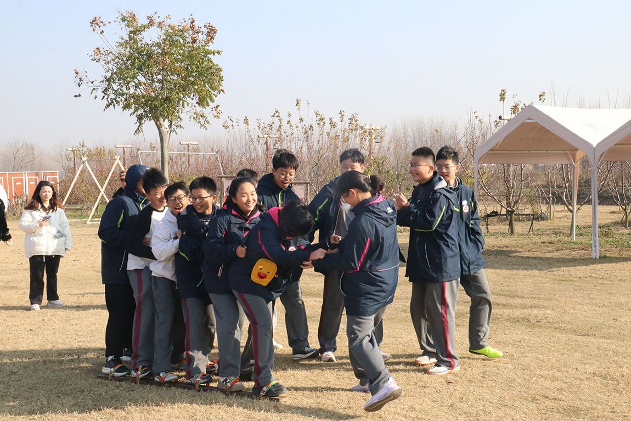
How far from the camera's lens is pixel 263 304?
145 inches

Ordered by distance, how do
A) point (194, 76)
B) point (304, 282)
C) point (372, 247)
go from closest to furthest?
1. point (372, 247)
2. point (304, 282)
3. point (194, 76)

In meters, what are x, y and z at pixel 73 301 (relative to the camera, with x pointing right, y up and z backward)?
(-3.12, -1.17, -7.20)

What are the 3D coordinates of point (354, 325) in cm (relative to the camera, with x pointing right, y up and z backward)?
(24, -71, -347)

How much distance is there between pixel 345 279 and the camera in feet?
11.6

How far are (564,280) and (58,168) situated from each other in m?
67.9

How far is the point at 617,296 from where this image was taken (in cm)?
704

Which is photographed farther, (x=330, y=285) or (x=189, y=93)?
(x=189, y=93)

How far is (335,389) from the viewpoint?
12.8 ft

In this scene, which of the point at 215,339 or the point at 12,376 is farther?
the point at 215,339

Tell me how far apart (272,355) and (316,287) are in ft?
14.3

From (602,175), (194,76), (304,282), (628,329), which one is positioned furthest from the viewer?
(602,175)

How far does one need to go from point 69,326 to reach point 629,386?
16.8ft

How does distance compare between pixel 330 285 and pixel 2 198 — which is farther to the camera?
pixel 2 198

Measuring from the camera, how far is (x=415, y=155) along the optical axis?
4.21 metres

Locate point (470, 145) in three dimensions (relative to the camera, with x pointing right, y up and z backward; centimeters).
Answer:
(551, 232, -1986)

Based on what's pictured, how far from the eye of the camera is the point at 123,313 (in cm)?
439

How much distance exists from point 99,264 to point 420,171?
8030 millimetres

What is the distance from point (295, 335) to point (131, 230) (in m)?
1.55

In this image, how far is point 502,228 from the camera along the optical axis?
15930mm

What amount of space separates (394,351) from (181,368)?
1787 mm

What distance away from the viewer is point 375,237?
11.3ft

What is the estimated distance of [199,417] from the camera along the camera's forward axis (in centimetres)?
339
